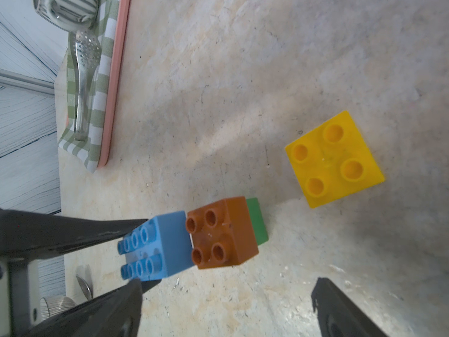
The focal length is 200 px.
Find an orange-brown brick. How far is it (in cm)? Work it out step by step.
Position in the image: (219, 226)
Endpoints: (192, 241), (252, 226)
Size in pixels = sqrt((252 - 192)^2 + (241 - 226)^2) = 62 px
Physical size ≈ 3.4 cm
Depth = focal length * physical size / size in pixels = 200 * 3.4 / 62 = 11.0 cm
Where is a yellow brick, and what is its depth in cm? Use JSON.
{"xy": [336, 169], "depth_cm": 8.7}
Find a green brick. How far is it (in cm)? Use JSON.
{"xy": [262, 237], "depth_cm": 14.4}
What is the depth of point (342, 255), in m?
0.120
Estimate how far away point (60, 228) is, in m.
0.107
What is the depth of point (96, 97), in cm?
30.1
